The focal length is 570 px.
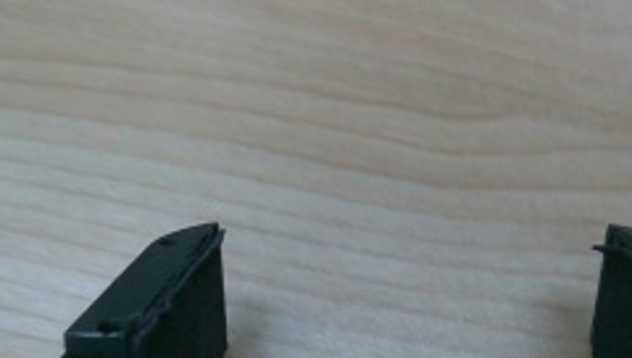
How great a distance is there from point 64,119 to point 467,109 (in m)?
0.095

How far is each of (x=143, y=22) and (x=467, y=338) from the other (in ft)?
0.376

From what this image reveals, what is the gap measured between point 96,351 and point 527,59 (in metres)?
0.123

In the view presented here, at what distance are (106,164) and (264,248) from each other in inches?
1.68

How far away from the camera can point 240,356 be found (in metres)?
0.108

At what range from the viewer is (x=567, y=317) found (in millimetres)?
107

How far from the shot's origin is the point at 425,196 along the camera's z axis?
0.124m

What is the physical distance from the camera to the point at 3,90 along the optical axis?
0.147 m

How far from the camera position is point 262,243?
0.120 m

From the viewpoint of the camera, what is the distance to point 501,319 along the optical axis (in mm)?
108

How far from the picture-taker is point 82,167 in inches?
5.24

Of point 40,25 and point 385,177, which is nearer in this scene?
point 385,177

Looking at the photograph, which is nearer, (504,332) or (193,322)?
(193,322)

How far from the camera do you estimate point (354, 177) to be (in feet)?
0.418

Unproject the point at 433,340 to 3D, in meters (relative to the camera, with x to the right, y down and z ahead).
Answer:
(0.023, 0.031, 0.107)

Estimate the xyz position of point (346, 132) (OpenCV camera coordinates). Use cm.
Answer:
(0.7, -1.0, 13.4)

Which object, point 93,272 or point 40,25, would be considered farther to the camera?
point 40,25

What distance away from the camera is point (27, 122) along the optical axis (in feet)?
0.462

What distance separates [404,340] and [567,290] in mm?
35

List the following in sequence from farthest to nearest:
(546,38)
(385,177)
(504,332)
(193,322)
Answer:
(546,38)
(385,177)
(504,332)
(193,322)

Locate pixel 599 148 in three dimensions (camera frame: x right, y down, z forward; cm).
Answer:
(6.5, -0.7, 12.8)

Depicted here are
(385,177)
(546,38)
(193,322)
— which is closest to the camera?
(193,322)

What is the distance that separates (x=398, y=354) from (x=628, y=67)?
94 mm
